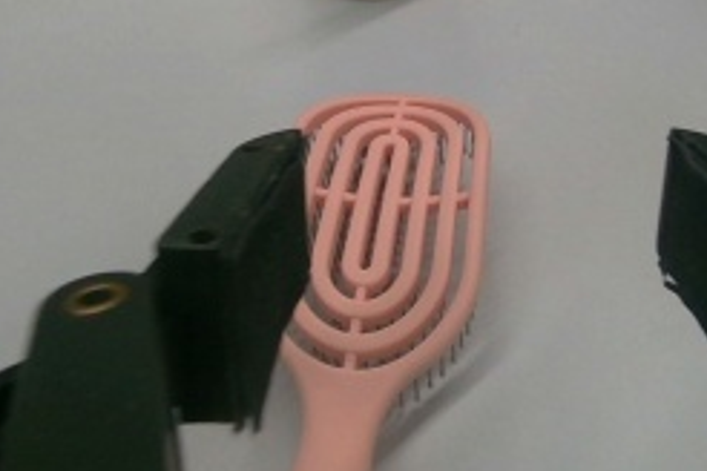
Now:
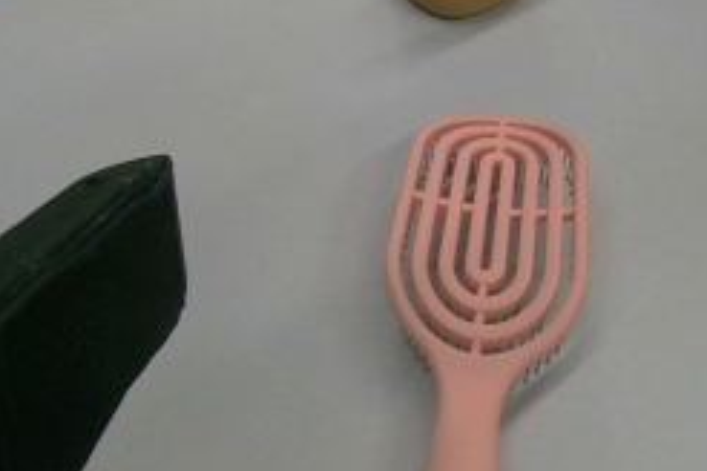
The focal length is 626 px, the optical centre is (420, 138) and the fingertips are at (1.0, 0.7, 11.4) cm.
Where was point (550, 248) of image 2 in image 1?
[440, 240]
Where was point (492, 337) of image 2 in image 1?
[369, 347]
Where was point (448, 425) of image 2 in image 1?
[311, 457]
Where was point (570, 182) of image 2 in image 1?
[469, 164]
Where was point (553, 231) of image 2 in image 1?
[444, 220]
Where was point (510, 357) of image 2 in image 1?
[388, 370]
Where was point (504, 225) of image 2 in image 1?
[390, 216]
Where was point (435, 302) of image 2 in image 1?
[304, 311]
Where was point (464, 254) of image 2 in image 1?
[342, 252]
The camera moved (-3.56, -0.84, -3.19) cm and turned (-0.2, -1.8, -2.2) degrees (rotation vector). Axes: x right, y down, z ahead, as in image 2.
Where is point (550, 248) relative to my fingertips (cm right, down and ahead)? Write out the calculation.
Same point in image 1: (440, 240)
Lens distortion: small
With the camera's turn undone = (440, 240) rotated by (0.2, 1.8, 2.2) degrees = (456, 239)
Shift in x = 456 − 550 = -94 px
Pixels from centre = 456 − 420 = 36 px
Depth = (focal length × move right − pixels from centre × move ahead) / shift = (626 × (-3.56) − 36 × (-3.19)) / (-94) = (-2228.56 − (-114.84)) / (-94) = -2113.72 / (-94) = 22.5 cm
Right of the camera = (x − centre x) × depth / focal length = (550 − 420) × 22.5 / 626 = 4.7 cm
Down from the camera = (y − centre y) × depth / focal length = (248 − 138) × 22.5 / 626 = 4.0 cm
From the fingertips = (right, down, depth) − fingertips = (4.7, 4.0, 22.5) − (1.0, 0.7, 11.4) = (3.7, 3.3, 11.1) cm
Would the fingertips close on that exact spot? no
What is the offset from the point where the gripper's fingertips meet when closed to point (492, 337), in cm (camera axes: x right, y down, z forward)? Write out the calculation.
Same point in image 1: (369, 347)
Lens distortion: small
With the camera's turn undone = (369, 347) rotated by (0.2, 1.8, 2.2) degrees = (381, 342)
Shift in x = 381 − 492 = -111 px
Pixels from centre = 381 − 420 = -39 px
Depth = (focal length × move right − pixels from centre × move ahead) / shift = (626 × (-3.56) − (-39) × (-3.19)) / (-111) = (-2228.56 − 124.41) / (-111) = -2352.97 / (-111) = 21.2 cm
Right of the camera = (x − centre x) × depth / focal length = (492 − 420) × 21.2 / 626 = 2.4 cm
Down from the camera = (y − centre y) × depth / focal length = (337 − 138) × 21.2 / 626 = 6.7 cm
From the fingertips = (right, down, depth) − fingertips = (2.4, 6.7, 21.2) − (1.0, 0.7, 11.4) = (1.4, 6.0, 9.8) cm
Would the fingertips close on that exact spot? no
